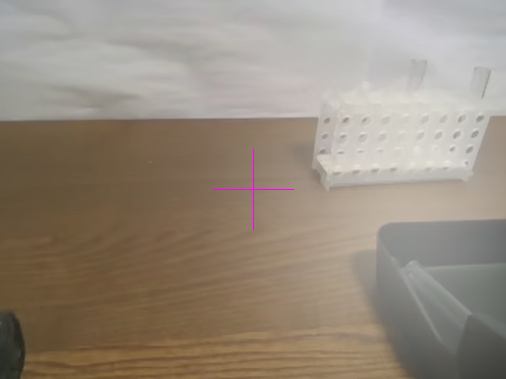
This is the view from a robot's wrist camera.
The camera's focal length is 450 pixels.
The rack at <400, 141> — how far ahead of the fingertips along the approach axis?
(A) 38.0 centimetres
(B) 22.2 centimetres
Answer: A
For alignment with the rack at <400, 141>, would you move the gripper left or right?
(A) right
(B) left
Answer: A
